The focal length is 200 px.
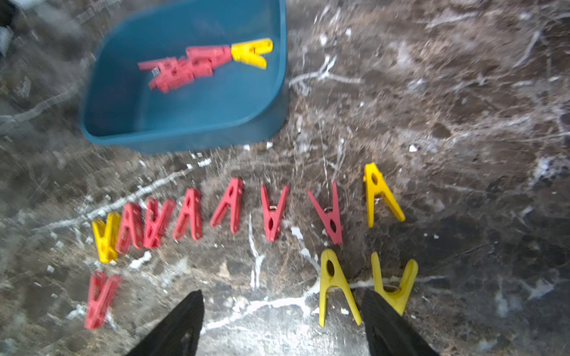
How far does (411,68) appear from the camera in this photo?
0.217 metres

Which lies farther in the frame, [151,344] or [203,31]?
[203,31]

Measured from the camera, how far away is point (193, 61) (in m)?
0.280

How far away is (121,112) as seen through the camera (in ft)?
0.887

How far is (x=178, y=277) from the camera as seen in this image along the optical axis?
0.738ft

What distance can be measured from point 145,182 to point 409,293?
31.7cm

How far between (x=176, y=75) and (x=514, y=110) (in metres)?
0.386

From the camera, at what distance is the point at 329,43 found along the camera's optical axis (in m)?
0.250

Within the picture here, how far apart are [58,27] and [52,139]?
0.888ft

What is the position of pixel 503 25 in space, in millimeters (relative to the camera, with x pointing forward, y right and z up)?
(204, 227, 151)

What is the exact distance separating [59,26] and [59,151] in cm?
29.9

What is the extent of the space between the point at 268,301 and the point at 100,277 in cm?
21.6

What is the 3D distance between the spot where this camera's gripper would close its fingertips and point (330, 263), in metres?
0.102

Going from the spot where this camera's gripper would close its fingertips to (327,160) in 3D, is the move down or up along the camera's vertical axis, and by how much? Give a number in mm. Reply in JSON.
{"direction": "up", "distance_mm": 72}

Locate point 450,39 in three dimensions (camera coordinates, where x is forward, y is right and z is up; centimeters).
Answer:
(21.4, 18.1, 14.4)

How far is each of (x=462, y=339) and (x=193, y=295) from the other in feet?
0.671

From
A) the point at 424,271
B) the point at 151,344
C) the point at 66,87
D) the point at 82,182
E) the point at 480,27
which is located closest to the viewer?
the point at 151,344

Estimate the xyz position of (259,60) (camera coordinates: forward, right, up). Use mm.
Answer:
(257, -28, 147)

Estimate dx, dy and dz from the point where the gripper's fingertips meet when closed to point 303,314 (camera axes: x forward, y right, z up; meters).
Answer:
(0.091, 0.020, -0.064)

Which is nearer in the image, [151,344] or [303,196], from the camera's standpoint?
[151,344]

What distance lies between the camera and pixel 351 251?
0.619ft

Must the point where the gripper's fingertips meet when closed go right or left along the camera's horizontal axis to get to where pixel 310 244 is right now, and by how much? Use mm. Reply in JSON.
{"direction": "right", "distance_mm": 28}

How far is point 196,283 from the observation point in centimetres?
21.8

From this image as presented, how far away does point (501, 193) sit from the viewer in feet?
0.563

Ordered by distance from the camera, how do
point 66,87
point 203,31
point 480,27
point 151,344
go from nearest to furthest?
point 151,344 < point 480,27 < point 203,31 < point 66,87

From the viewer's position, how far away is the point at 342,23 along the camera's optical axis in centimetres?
25.2

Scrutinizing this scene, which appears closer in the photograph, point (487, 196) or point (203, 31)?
point (487, 196)
